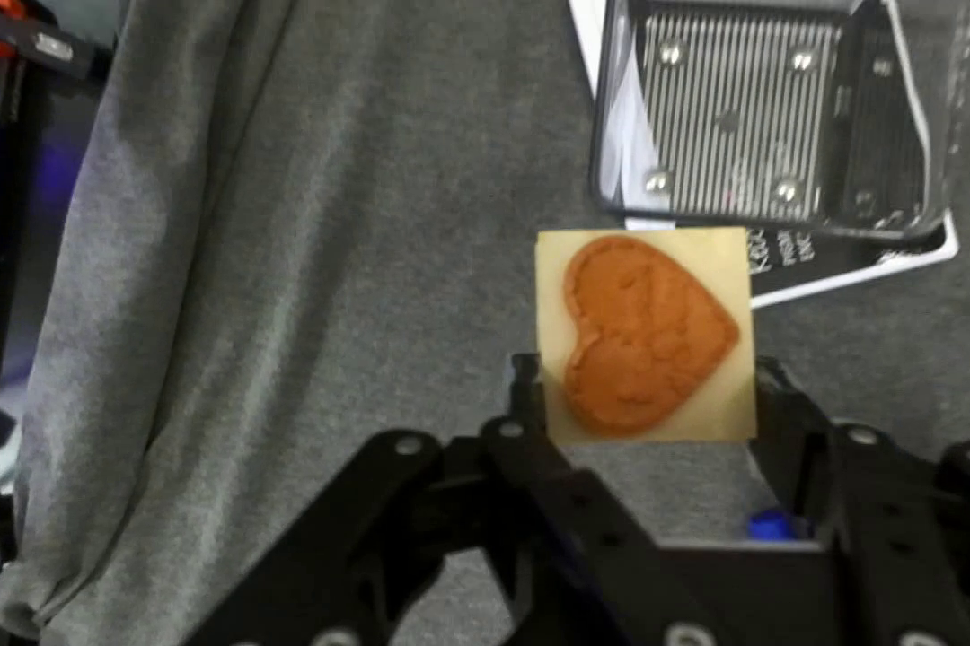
### Any idea how wide the heart-printed block is?
A: 0.043 metres
B: 0.024 metres
A

### Depth estimate for the heart-printed block, please.
A: 0.644 metres
B: 0.161 metres
C: 0.322 metres
D: 0.081 metres
B

